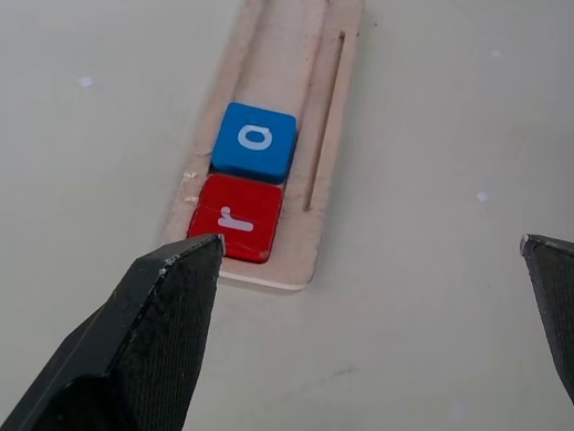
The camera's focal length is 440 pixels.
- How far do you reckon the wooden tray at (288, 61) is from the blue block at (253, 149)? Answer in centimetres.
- About 5.7 cm.
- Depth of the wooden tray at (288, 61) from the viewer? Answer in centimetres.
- The depth is 20.6 cm.
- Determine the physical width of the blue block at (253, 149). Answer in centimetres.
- My estimate is 3.0 cm.
